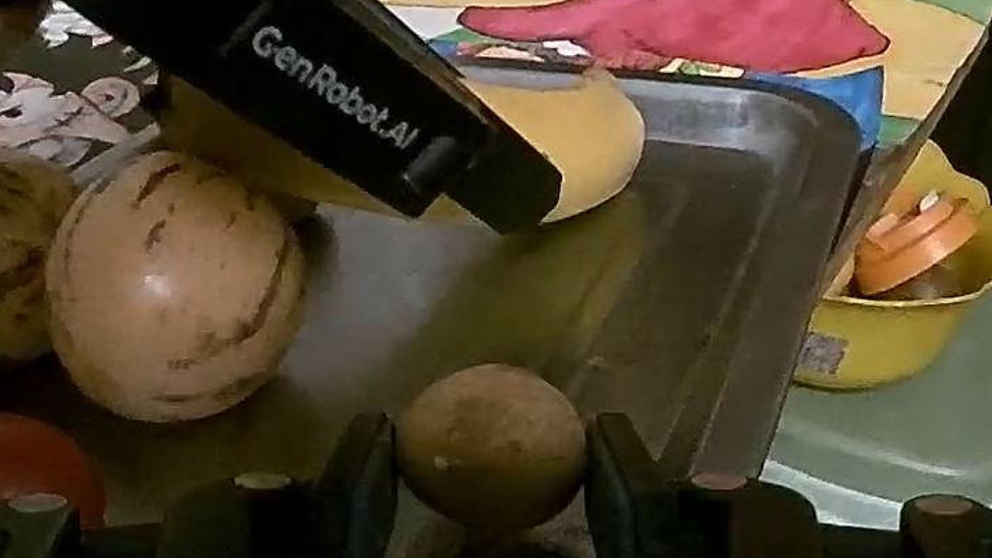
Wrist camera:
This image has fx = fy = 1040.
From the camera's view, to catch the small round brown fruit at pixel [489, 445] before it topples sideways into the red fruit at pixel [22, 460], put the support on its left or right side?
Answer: Left
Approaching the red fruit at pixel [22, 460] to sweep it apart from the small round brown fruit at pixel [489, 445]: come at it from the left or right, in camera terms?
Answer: Right
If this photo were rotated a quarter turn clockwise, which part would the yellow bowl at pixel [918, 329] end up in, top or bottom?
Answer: Bottom
